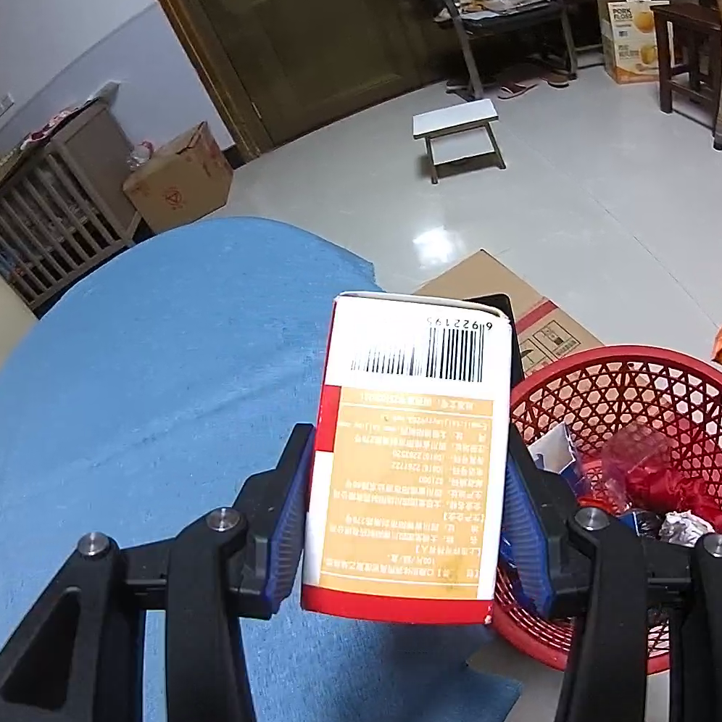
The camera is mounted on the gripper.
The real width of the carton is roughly 4 cm.
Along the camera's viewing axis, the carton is 9 cm out.
